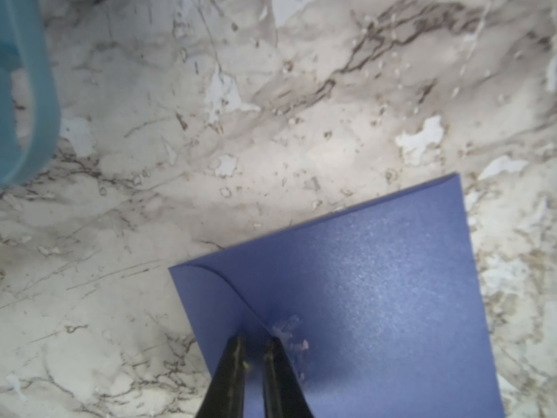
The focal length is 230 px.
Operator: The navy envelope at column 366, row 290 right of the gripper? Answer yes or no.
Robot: Yes.
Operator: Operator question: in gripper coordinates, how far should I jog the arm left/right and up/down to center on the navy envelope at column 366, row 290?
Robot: Right by 4.5 cm / up by 2.2 cm.
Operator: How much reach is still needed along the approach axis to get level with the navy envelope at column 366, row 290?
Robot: 0.6 cm.
